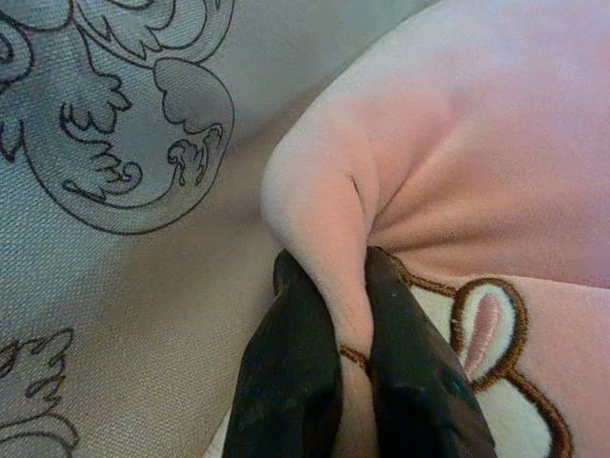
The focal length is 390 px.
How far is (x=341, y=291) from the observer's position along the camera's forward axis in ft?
0.219

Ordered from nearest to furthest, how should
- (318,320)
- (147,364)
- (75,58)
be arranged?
(318,320) → (75,58) → (147,364)

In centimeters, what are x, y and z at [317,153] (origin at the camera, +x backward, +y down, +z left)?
(-8.0, -1.6, -0.2)

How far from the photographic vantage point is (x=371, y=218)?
9.2cm

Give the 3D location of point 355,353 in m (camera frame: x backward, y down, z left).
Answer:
(-0.063, 0.021, -0.008)

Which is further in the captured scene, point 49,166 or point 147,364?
point 147,364

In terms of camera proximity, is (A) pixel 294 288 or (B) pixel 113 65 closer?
(A) pixel 294 288

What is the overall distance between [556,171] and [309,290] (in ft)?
0.235

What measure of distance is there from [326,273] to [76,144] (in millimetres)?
71

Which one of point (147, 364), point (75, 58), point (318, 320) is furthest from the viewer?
point (147, 364)

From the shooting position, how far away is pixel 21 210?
0.094 meters

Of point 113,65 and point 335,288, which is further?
point 113,65

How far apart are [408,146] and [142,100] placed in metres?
0.075

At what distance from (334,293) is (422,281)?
0.040 m

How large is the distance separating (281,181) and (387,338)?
0.044m

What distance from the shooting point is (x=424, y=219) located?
0.098 metres

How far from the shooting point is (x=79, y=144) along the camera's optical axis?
3.65 inches

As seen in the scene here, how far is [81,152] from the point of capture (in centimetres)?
9.5

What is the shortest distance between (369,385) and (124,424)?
0.314 feet

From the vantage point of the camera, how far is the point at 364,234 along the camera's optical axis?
7.9 cm

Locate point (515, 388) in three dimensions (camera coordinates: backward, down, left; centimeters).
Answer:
(-8.5, 3.6, -4.7)

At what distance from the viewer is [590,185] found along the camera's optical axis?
3.57 inches

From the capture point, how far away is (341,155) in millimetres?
80
